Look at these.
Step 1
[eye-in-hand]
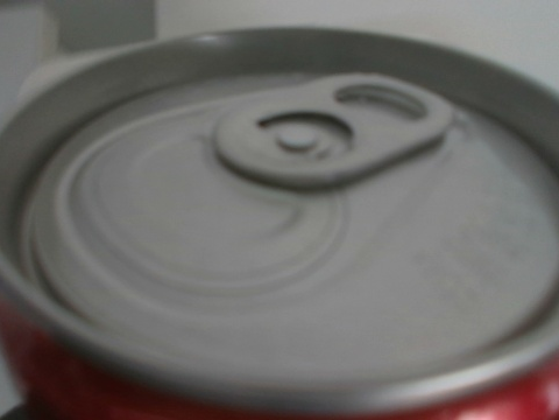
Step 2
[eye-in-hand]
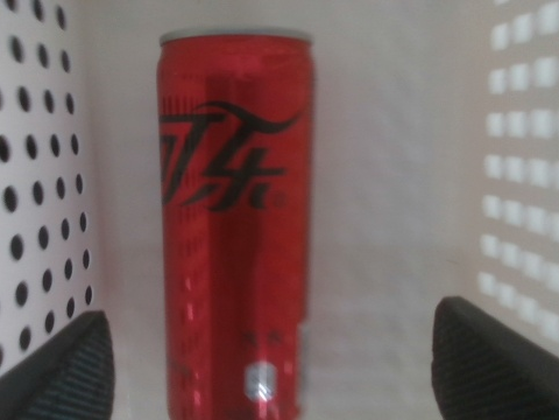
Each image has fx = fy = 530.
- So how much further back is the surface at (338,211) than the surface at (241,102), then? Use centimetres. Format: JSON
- {"value_cm": 5.5}
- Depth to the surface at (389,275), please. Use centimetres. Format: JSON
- {"value_cm": 23.5}
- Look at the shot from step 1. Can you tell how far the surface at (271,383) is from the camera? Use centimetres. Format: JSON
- {"value_cm": 15.3}
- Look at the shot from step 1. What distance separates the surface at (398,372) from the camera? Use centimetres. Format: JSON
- {"value_cm": 15.5}
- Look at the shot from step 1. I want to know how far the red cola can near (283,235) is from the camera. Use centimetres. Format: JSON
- {"value_cm": 20.6}
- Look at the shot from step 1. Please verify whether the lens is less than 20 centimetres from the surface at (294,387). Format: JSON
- {"value": true}
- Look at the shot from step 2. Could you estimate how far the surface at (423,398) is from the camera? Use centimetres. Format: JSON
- {"value_cm": 23.6}
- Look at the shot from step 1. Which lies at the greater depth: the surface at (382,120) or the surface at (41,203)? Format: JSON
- {"value": "surface at (382,120)"}
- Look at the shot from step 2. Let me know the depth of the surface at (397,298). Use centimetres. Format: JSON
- {"value_cm": 23.6}
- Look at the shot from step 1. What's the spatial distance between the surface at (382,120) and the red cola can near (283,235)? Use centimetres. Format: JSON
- {"value_cm": 8.7}
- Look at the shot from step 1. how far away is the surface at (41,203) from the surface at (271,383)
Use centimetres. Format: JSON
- {"value_cm": 12.8}
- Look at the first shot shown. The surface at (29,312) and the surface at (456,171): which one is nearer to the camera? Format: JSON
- {"value": "surface at (29,312)"}
